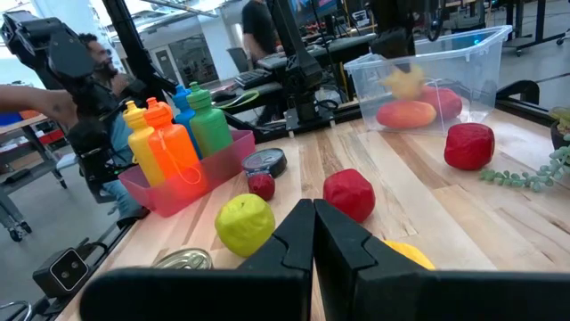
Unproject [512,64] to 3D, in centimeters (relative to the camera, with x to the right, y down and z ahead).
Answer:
(291.3, -124.5, 367.1)

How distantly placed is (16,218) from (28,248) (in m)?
0.49

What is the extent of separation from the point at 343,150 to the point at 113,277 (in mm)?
570

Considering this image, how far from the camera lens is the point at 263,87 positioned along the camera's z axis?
1.21 metres

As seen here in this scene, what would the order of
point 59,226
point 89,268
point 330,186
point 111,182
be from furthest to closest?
point 59,226
point 111,182
point 89,268
point 330,186

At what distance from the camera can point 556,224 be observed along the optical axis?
0.29m

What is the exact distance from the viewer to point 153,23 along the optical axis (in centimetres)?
491.7

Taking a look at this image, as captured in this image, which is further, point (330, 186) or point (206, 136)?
point (206, 136)

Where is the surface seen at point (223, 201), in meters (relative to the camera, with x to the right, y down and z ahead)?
(-0.112, 0.072, 0.524)

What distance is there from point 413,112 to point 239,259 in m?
0.41

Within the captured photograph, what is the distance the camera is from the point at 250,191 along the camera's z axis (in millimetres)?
483

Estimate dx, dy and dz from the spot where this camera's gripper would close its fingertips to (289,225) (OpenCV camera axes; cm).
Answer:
(-0.9, -0.1, -2.8)

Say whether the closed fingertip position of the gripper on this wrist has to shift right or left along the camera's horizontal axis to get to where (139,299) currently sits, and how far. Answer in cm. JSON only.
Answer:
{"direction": "left", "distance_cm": 2.8}

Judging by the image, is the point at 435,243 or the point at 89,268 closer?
the point at 435,243

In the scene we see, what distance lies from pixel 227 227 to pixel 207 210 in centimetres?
18.1

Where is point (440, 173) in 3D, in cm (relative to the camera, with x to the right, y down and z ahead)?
(22.6, 1.7, 41.9)

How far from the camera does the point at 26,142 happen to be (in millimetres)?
3492

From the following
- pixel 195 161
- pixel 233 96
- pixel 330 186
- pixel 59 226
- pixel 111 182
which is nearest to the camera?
pixel 330 186

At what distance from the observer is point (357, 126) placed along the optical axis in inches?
27.02

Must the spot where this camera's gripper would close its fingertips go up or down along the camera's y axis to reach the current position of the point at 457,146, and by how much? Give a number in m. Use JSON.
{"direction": "up", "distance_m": 0.040}

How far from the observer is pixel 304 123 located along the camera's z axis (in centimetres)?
75.1

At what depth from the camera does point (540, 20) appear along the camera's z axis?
3.98 metres

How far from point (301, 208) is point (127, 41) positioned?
2.432ft

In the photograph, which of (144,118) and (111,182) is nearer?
(144,118)

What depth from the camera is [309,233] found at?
7.7 centimetres

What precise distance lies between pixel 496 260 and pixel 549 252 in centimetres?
4.5

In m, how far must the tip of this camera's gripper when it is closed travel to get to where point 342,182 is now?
0.26
